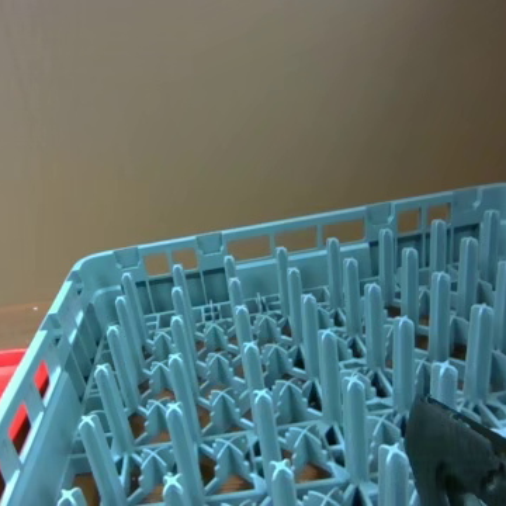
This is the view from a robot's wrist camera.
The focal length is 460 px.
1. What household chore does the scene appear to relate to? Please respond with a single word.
Dishwashing
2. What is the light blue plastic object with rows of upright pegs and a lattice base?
A dish rack
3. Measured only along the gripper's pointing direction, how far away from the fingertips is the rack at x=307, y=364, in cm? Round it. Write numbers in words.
twenty-four centimetres
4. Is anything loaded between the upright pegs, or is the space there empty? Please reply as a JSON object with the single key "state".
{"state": "empty"}
